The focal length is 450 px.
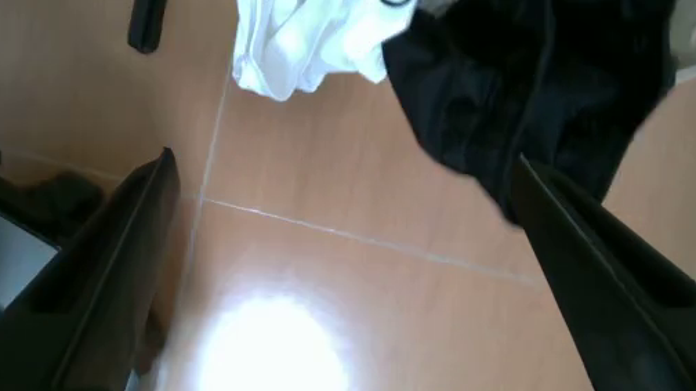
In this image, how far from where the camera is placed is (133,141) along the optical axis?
0.694 metres

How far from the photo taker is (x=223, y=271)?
0.731 meters

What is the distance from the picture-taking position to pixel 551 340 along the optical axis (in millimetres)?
776

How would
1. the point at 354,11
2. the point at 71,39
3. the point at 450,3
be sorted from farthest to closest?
the point at 71,39 → the point at 450,3 → the point at 354,11

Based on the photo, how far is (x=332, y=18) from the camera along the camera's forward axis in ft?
1.153

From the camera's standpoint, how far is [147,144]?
69.5 centimetres

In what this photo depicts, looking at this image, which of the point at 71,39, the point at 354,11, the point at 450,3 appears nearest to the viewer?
the point at 354,11

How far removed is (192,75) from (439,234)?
0.466 m

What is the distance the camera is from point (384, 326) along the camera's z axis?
0.758m

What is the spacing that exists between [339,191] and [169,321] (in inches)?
14.21

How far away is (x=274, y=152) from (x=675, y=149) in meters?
0.624

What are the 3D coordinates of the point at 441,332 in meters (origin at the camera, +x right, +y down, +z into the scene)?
(0.154, 0.227, 0.765)

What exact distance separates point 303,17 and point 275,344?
22.05 inches

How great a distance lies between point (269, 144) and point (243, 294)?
254mm

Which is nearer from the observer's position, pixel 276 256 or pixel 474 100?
pixel 474 100

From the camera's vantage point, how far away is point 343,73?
69.1 cm

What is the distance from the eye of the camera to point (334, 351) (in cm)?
75.7

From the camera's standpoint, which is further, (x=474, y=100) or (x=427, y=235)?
(x=427, y=235)

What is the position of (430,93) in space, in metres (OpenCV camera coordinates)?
(0.067, -0.084, 0.376)

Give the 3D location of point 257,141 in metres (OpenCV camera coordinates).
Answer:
(-0.144, -0.085, 0.702)

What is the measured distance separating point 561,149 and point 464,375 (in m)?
0.523

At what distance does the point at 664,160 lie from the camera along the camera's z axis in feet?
2.411

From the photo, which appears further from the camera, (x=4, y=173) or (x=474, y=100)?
(x=4, y=173)
